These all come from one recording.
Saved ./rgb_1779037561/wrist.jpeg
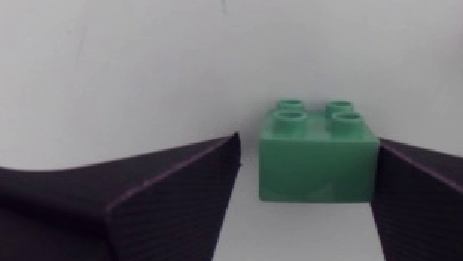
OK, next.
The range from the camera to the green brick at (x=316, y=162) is 8.9 cm.
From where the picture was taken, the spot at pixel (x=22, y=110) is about 13.9 cm away.
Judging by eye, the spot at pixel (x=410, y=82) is 10.4 cm from the camera.
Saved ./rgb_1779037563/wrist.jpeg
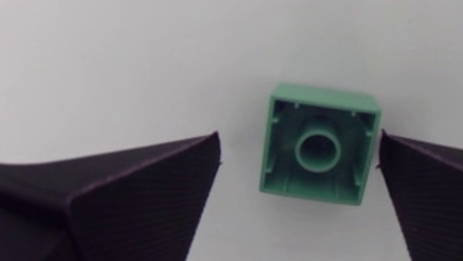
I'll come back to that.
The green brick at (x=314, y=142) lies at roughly 10.4 cm from the camera.
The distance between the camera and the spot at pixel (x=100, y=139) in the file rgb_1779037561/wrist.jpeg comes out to 13.3 cm.
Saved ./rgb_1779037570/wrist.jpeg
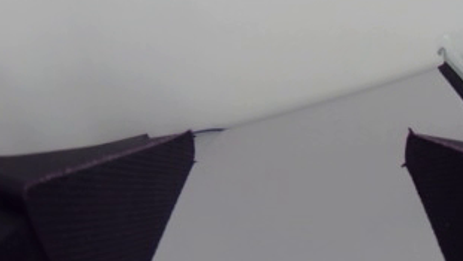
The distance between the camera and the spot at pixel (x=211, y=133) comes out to 85.0 cm.
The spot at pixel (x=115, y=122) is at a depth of 93.7 cm.
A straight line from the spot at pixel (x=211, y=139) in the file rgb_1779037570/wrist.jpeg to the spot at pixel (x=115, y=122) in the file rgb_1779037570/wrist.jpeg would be 31.4 cm long.
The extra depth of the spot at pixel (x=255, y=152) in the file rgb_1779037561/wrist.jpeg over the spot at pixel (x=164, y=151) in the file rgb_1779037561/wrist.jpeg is 3.8 cm.
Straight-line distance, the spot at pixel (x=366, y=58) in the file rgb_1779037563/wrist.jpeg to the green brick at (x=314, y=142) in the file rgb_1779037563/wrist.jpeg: 3.4 cm.
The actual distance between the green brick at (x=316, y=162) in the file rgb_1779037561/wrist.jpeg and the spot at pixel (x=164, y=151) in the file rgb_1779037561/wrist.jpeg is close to 4.0 cm.
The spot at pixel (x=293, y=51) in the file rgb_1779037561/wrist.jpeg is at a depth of 10.8 cm.
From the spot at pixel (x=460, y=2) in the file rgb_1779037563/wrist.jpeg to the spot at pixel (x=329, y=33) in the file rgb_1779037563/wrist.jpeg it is 4.9 cm.
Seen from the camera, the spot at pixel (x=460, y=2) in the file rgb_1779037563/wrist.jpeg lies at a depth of 8.9 cm.
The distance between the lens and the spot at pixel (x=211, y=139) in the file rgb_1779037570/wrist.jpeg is 81.6 cm.
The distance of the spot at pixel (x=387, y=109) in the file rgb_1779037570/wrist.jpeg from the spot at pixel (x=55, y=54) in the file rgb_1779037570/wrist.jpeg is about 88.6 cm.
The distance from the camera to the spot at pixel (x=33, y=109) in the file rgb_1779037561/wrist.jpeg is 13.7 cm.
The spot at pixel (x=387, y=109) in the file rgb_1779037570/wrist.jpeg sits 59.7 cm from the camera.
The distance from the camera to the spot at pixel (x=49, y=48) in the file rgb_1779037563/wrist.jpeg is 14.0 cm.
